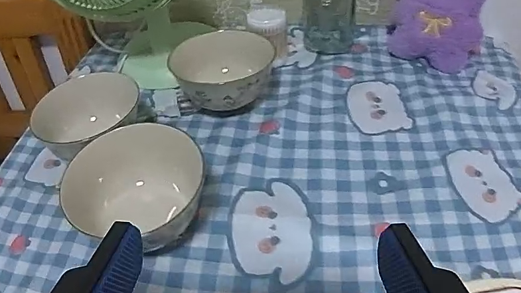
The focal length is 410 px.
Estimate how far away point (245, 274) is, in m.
0.326
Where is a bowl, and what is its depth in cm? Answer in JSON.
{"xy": [223, 68], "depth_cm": 51.5}
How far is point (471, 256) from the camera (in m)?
0.318
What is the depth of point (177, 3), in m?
0.666
